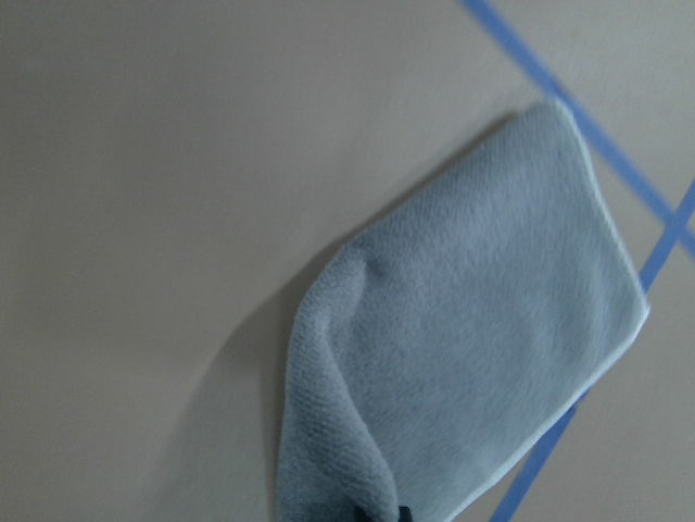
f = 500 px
What's the camera depth reading for the spot at (62, 139)? In inches, please. Leave out the unit.
Answer:
7.1
How far away does the spot at (207, 98) sit from the point where this was shot? In inches, please. Leave out the unit.
Answer:
7.7
In this picture, how far from the camera is the spot at (78, 506)? In inches, please. Leave out the unit.
Answer:
7.3
Which has the lower depth value, the spot at (653, 128) or the spot at (459, 389)?
Answer:
spot at (459, 389)
